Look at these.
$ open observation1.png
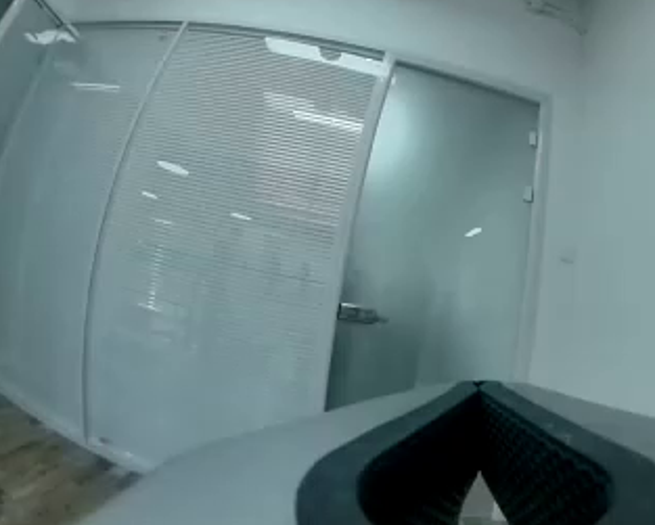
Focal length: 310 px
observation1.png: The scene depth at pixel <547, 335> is 1.2 m.
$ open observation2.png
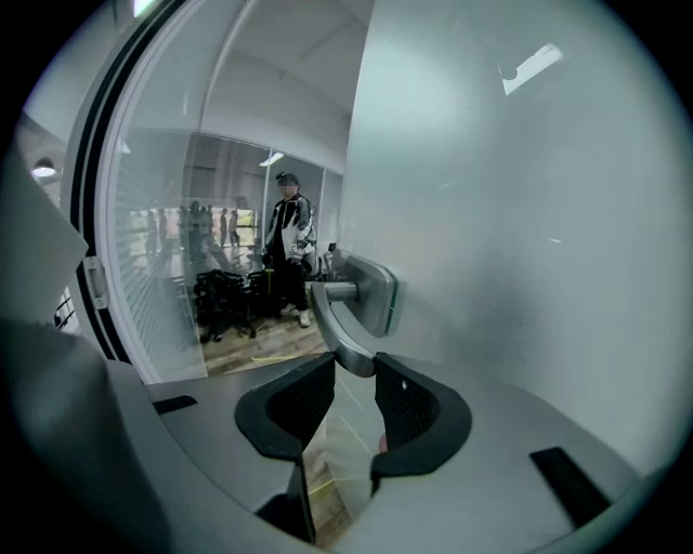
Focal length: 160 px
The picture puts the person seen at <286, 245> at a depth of 1.4 m.
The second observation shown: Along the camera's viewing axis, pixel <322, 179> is 2.9 m out.
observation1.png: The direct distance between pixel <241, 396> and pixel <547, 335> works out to 1.4 m.
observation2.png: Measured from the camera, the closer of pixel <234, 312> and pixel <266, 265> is pixel <234, 312>.
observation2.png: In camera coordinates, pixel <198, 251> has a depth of 1.7 m.
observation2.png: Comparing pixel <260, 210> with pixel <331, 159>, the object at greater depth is pixel <331, 159>.
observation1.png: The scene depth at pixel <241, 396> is 1.4 m.
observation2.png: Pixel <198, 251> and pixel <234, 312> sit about 1.2 m from each other.
